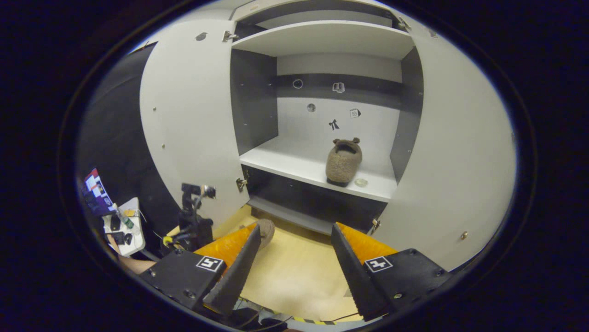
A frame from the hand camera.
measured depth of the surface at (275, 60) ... 47.3 cm
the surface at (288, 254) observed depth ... 44.1 cm
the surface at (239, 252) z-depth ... 8.8 cm
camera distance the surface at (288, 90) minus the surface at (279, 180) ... -12.4 cm
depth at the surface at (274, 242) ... 48.6 cm
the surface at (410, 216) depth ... 17.9 cm
